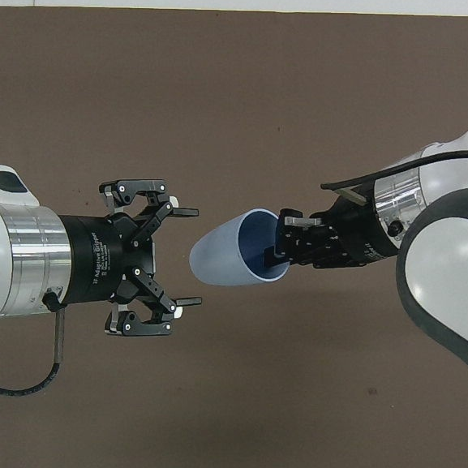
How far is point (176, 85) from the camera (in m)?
0.88
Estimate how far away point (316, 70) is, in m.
0.88
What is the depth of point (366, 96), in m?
0.88
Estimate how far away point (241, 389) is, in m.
0.84
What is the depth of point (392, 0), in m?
0.89
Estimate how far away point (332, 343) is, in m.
0.84
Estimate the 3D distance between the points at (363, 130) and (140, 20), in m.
0.40
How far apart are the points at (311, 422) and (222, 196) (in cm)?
37.1
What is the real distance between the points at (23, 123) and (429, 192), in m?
0.69
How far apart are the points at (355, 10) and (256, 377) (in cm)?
60.2
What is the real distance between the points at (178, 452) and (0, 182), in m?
0.52
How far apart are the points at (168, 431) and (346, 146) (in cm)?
51.9
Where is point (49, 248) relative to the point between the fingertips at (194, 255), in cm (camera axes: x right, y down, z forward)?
-8.2, -0.2, -17.3
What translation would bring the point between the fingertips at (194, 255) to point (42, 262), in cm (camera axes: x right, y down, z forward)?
-8.6, 0.9, -17.7
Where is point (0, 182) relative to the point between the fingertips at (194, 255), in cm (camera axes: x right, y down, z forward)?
-13.6, -5.6, -13.9
